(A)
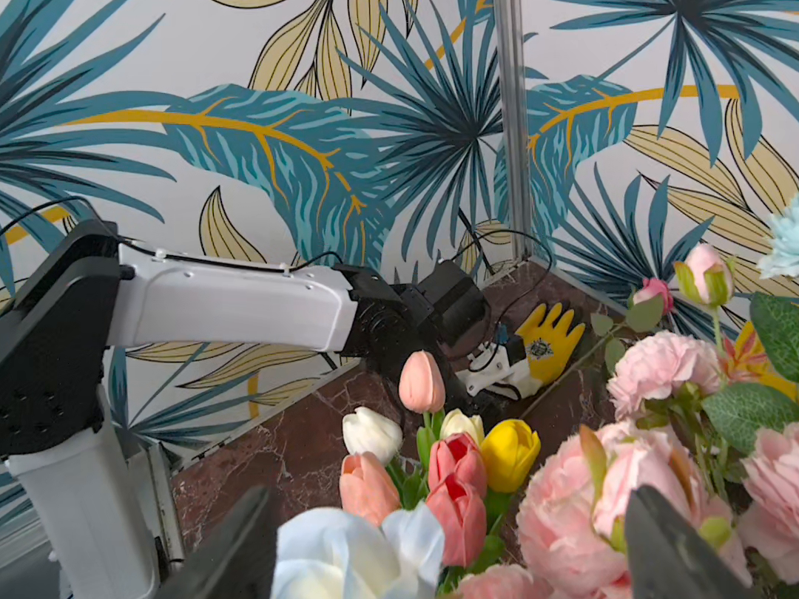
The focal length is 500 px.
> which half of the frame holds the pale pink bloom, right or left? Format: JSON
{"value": "right"}
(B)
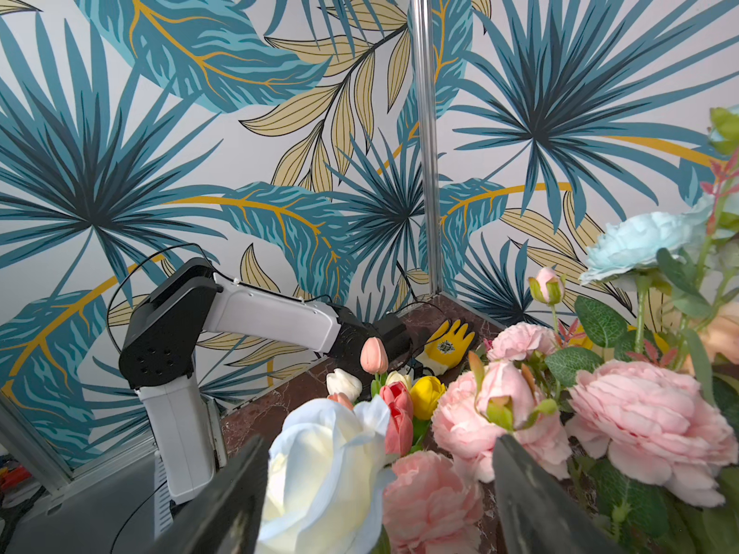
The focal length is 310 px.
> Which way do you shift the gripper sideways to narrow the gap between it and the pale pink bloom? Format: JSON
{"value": "right"}
